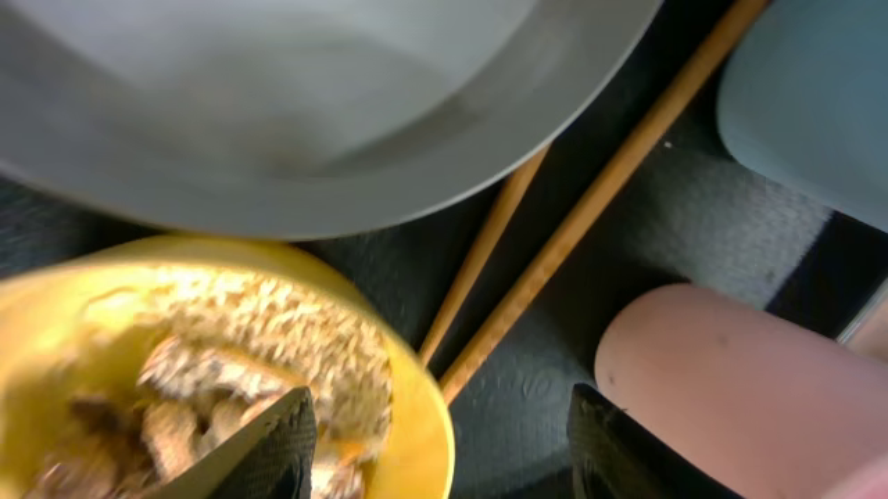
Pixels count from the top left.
Tell me the sideways distance I'd have to cover to line up with the yellow bowl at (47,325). Roughly is fine. Spell it out.
eight centimetres left
How far is the yellow bowl displaced vertically from the end effector's aim, in the end effector frame? Roughly is fine. Spell it out.
two centimetres up
